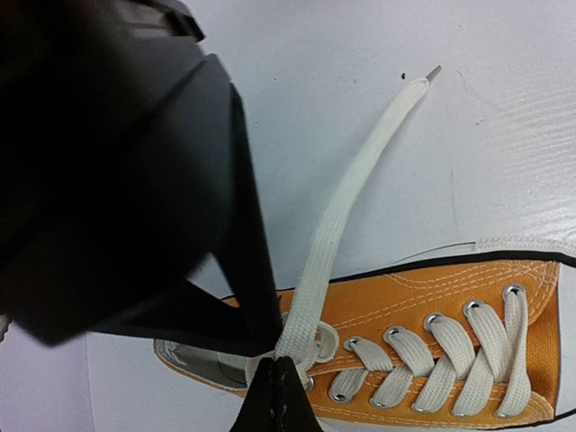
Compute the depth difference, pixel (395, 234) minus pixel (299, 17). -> About -81mm
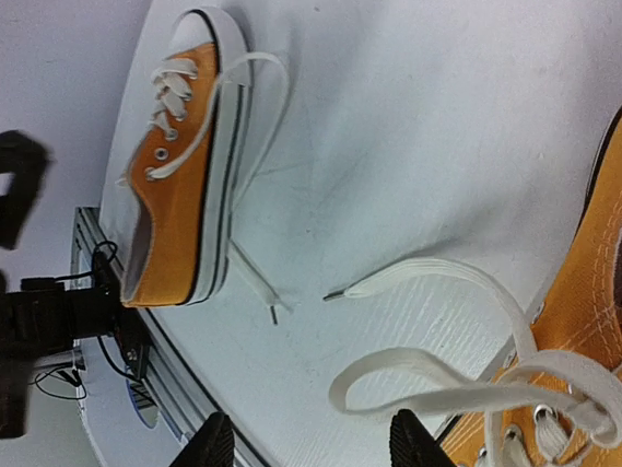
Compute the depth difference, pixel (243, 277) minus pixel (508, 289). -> About 121mm
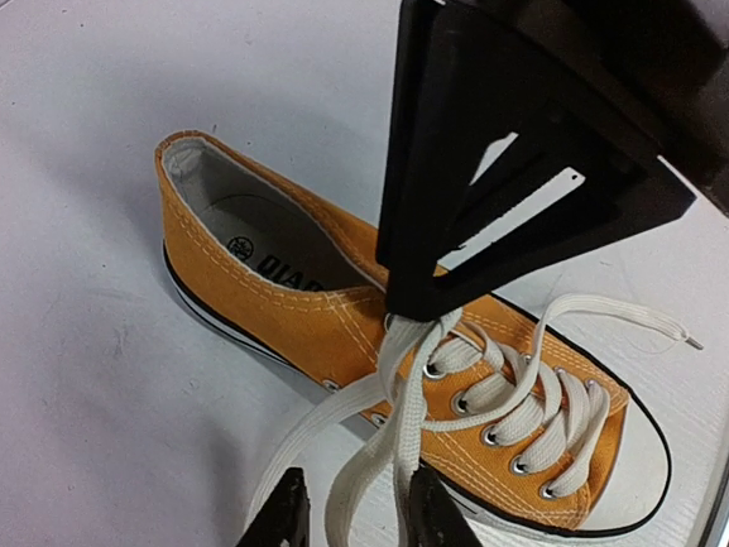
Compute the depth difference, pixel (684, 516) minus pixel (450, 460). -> About 36mm
